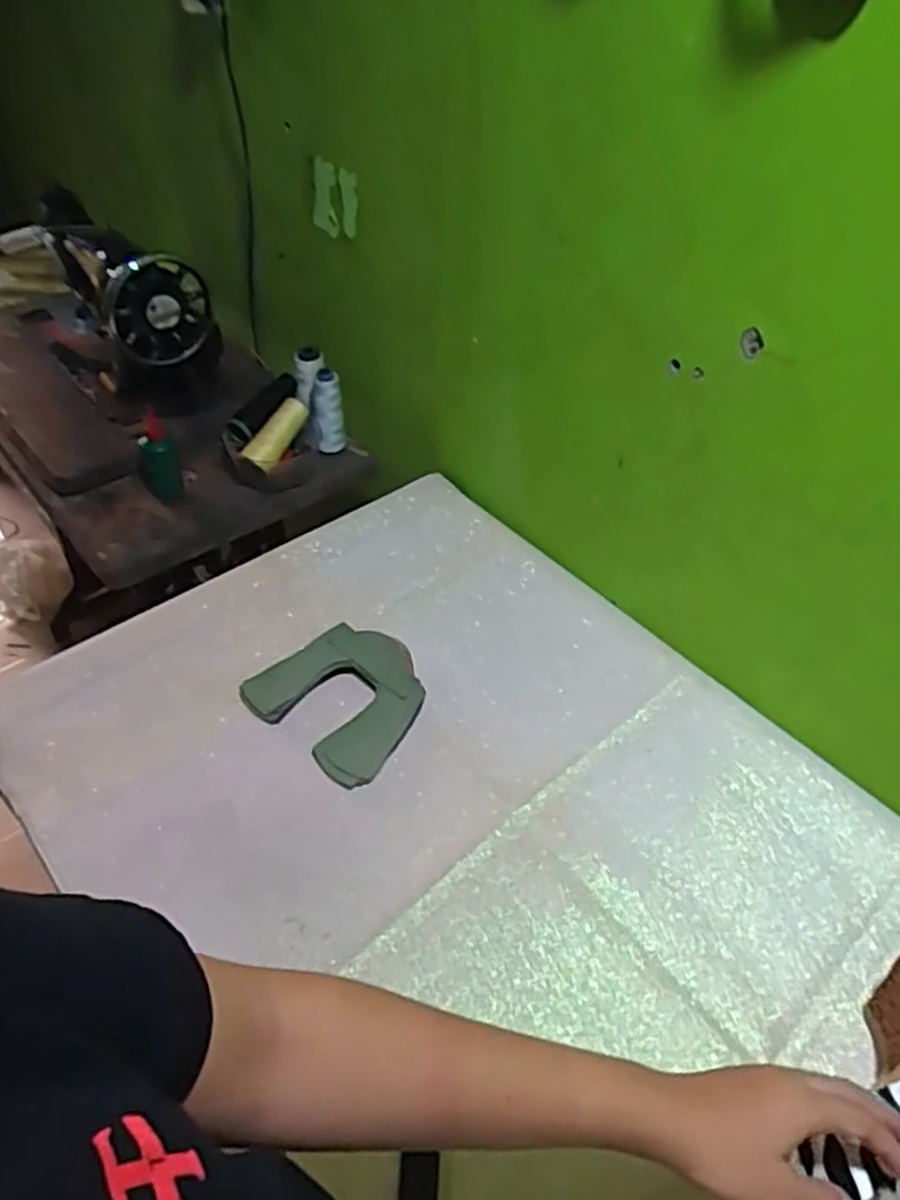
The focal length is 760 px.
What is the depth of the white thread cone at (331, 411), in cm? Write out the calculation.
Edge pixels: (321, 368), (333, 455)
True size ≈ 11.8 cm
Apparent size = √((333 - 321)² + (455 - 368)²) = 88 px
Distance = focal length × true size / apparent size = 760 × 11.8 / 88 = 101.9 cm
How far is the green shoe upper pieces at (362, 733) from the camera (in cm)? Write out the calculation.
Edge pixels: (247, 679), (369, 783)
True size ≈ 15.9 cm
Apparent size = √((369 - 247)² + (783 - 679)²) = 160 px
Distance = focal length × true size / apparent size = 760 × 15.9 / 160 = 75.5 cm
